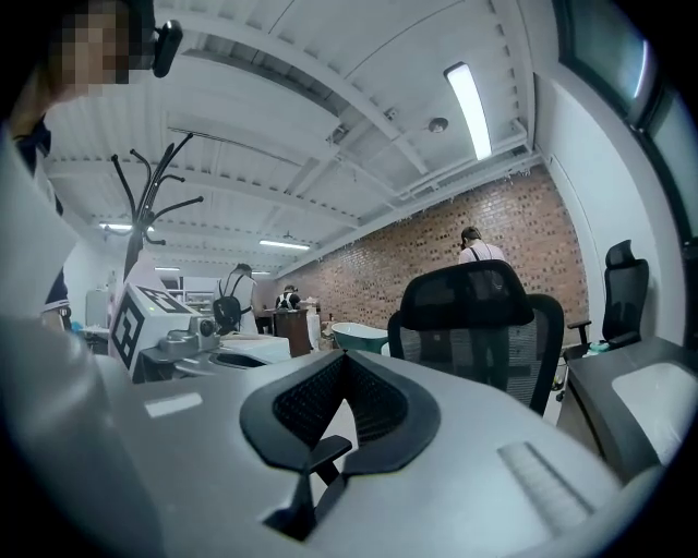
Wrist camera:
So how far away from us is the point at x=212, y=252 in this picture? around 382.5 cm
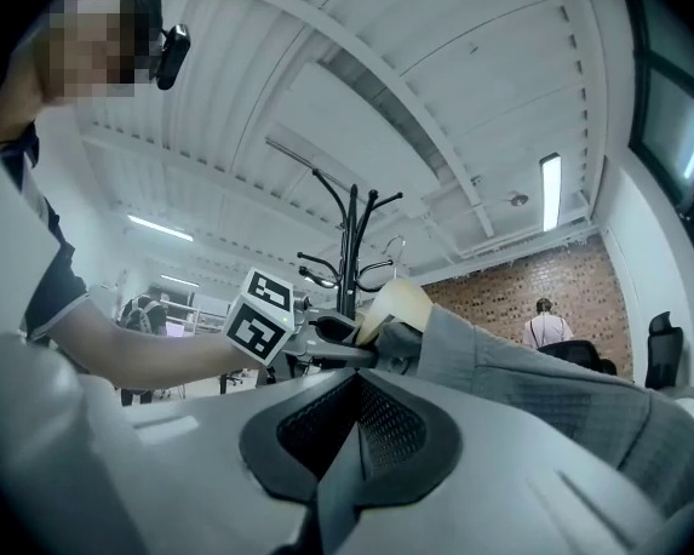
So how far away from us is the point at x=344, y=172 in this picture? around 149.9 cm
